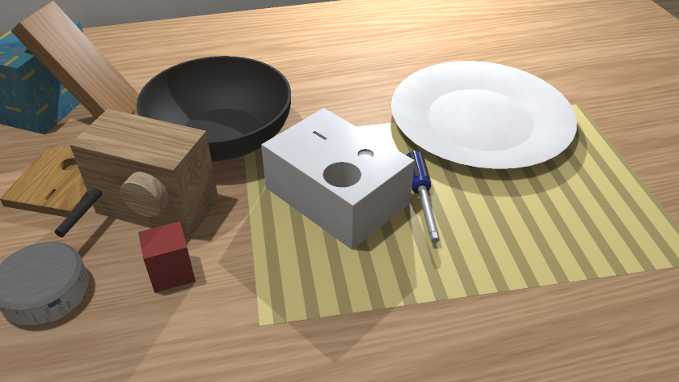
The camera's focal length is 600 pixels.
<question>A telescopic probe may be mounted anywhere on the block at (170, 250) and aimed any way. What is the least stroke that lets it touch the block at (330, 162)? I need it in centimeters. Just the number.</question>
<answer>12.8</answer>
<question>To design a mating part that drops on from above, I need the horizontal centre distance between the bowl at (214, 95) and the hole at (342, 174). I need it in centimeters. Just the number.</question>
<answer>21.8</answer>
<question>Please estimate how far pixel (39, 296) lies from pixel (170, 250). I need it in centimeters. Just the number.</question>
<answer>12.6</answer>
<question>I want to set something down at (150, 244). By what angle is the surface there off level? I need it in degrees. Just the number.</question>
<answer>0</answer>
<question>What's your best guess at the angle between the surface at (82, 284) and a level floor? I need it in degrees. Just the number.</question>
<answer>90</answer>
